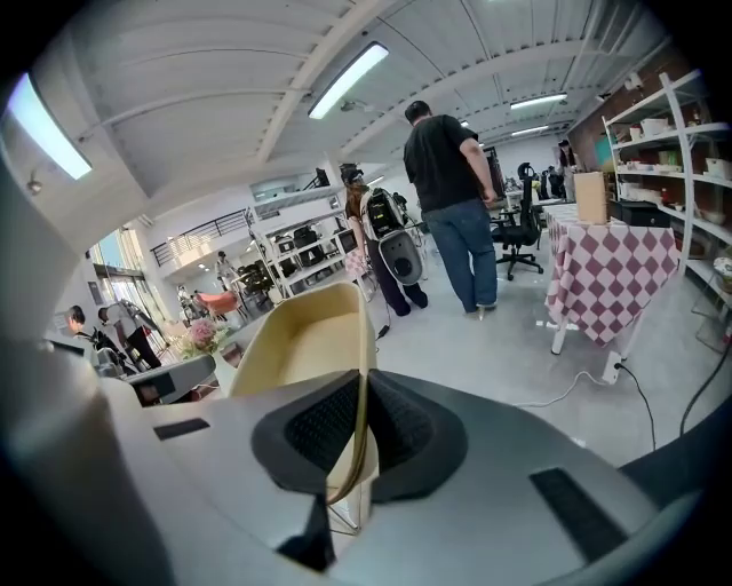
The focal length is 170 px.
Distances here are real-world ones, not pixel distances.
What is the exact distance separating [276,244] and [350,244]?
117.5 centimetres

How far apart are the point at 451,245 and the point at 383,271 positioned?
63.4cm

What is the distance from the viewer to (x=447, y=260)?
51.58 inches

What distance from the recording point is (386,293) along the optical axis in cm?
168.8

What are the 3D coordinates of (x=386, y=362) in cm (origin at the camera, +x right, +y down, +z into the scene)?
(14.1, 57.7, 130.8)

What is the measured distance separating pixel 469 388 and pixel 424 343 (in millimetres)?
516

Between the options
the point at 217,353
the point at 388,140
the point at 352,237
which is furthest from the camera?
the point at 388,140

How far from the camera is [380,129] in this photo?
99.72 inches

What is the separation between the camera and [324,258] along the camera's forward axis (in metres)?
3.459

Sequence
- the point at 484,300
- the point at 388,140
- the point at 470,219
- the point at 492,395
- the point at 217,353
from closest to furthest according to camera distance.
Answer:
the point at 217,353 → the point at 492,395 → the point at 470,219 → the point at 484,300 → the point at 388,140

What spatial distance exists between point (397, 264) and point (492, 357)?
104.7cm

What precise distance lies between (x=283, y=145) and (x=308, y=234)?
1632 mm

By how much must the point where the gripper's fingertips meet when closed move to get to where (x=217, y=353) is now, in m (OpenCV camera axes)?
(-0.435, 0.133, 0.289)

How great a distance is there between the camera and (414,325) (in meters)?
1.588

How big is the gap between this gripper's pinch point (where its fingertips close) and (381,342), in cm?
149.7

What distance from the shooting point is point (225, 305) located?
2620 millimetres

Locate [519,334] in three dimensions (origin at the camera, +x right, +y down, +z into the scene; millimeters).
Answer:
(1106, 329, 1000)

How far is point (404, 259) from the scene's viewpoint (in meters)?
1.514

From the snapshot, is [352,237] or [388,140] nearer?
[352,237]

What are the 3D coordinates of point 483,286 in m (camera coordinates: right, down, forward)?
(0.933, -0.025, 1.251)

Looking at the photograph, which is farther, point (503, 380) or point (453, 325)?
point (453, 325)

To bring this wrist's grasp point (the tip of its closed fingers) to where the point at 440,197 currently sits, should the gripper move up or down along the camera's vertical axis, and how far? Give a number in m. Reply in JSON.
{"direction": "up", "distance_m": 0.706}

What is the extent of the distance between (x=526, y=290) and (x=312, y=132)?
3.723 metres

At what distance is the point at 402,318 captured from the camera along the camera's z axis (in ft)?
5.777

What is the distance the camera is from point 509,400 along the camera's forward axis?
68.4 cm

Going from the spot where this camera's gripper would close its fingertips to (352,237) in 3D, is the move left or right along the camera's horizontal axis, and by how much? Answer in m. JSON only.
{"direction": "left", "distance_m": 0.176}
